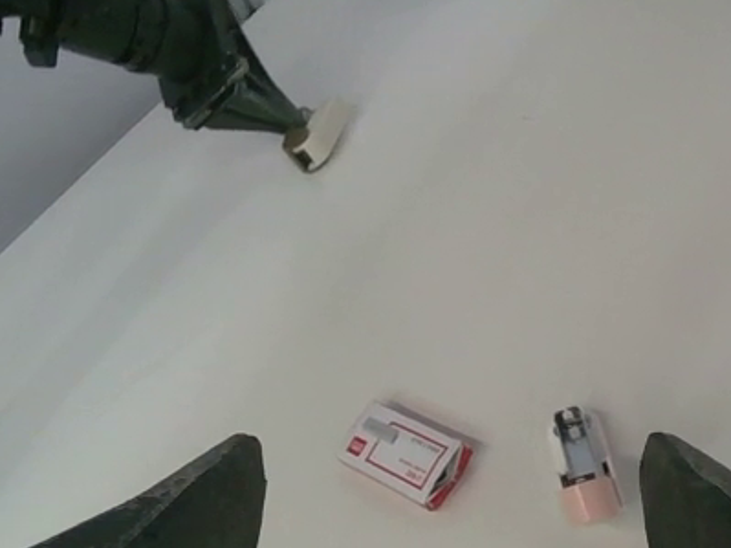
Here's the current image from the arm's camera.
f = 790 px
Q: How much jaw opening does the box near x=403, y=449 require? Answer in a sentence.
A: Edge to edge, the box near x=403, y=449 spans 3.9 cm.
